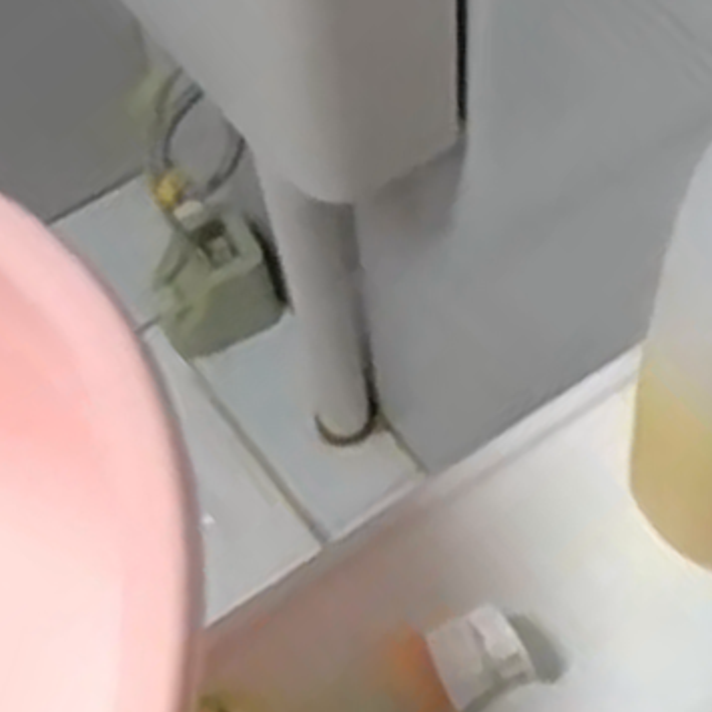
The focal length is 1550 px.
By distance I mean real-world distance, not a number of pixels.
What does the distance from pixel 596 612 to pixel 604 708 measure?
32 mm

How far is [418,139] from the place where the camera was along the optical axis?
1.010 meters

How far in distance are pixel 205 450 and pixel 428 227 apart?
0.630m

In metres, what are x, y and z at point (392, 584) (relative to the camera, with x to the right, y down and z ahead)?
(0.012, 0.077, 0.527)

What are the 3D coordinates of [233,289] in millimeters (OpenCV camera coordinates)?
(-124, -68, 1592)

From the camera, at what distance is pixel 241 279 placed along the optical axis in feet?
5.211

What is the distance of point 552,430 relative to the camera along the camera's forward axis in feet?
1.819

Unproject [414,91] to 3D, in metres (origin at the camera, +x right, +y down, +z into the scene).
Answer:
(0.037, -0.170, 0.986)

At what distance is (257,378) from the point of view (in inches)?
62.32

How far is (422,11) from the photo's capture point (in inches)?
37.01

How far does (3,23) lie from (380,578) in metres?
1.220

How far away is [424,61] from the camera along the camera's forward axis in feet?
3.157

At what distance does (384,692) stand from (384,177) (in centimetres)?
59.4

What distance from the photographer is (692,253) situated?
1.356ft

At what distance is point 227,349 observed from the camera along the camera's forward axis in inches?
63.55

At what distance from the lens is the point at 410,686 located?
1.592 feet

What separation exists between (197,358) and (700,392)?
1.228 meters
